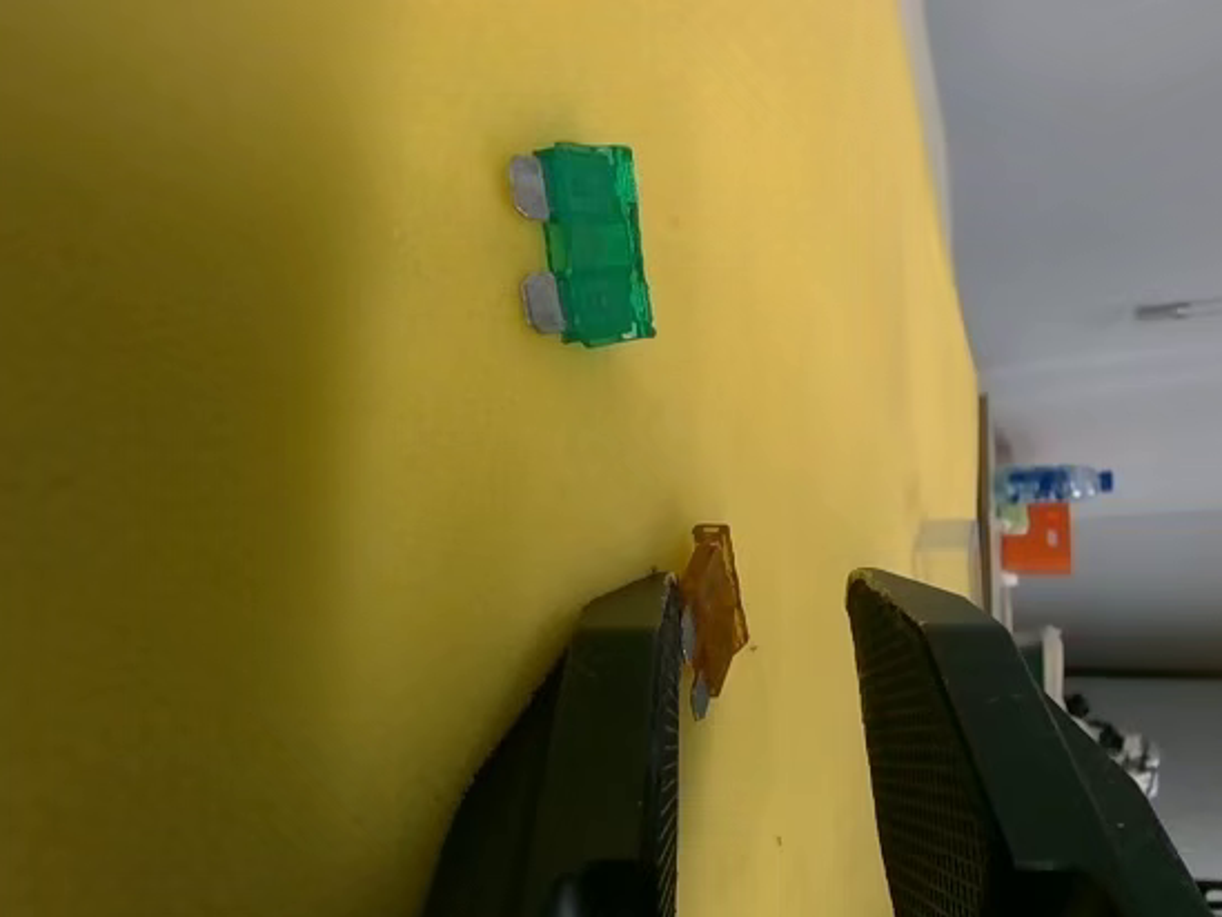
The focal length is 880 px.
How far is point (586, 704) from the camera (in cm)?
6.9
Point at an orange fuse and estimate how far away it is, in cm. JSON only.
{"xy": [715, 610], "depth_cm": 10.7}
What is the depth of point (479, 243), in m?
0.08
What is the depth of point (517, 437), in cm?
8.6
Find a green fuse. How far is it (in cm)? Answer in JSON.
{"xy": [582, 243], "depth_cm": 9.1}
